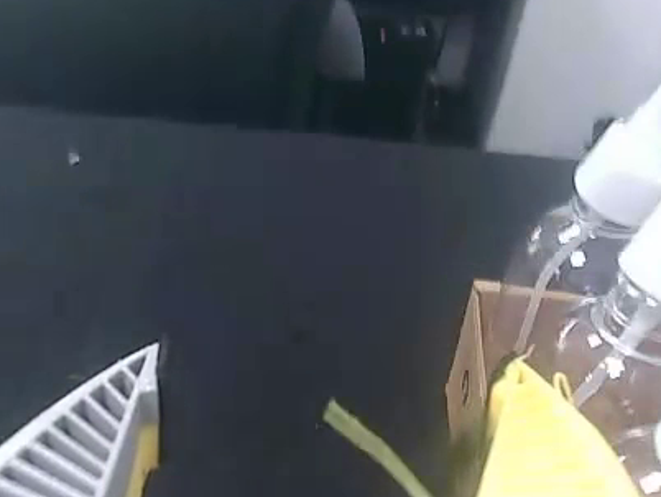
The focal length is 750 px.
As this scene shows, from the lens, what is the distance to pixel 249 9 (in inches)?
27.29

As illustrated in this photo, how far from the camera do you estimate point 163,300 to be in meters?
0.328

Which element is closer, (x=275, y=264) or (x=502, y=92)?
(x=275, y=264)

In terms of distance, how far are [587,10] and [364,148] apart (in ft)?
4.252

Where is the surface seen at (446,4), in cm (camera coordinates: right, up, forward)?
(24.5, 52.2, 162.6)

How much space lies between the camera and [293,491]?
0.265 m

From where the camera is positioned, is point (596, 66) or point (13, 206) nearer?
point (13, 206)

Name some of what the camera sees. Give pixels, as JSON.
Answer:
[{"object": "thin yellow strand", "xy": [387, 461]}]

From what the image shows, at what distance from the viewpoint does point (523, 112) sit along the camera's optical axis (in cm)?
175.2

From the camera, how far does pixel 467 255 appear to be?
1.270 ft

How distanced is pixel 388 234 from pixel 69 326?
17.0 centimetres

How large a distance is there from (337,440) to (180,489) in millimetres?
62

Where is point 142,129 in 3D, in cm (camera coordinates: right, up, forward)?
(-11.5, 7.3, 44.7)

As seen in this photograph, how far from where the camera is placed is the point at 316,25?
729mm

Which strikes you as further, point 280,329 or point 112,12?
point 112,12

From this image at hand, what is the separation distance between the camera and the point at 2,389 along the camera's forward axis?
27.3cm

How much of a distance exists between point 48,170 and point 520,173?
0.274m

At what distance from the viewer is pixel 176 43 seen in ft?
2.313
